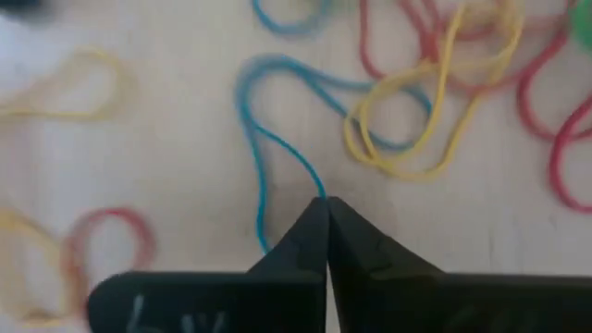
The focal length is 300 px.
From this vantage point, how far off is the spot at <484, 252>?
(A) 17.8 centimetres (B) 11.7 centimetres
B
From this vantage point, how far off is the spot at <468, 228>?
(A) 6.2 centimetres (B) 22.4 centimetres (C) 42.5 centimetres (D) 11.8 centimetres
D
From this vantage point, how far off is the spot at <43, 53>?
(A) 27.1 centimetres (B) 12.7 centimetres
B
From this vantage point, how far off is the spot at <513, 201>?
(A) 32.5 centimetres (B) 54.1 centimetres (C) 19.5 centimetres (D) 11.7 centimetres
D
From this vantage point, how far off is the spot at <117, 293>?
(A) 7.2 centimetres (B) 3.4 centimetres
B
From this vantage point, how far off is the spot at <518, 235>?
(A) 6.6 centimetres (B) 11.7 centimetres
B
